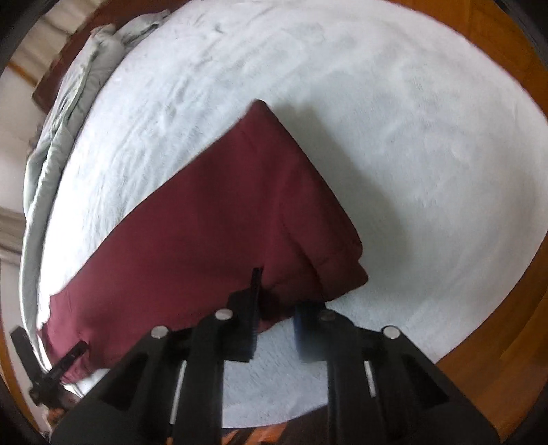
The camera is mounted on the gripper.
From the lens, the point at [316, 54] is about 149 millimeters away.
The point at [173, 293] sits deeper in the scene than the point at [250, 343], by 76 millimeters.
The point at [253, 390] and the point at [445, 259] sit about 155 millimeters from each other.
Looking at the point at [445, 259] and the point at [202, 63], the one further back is the point at [202, 63].
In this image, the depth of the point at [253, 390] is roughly 116 millimeters.
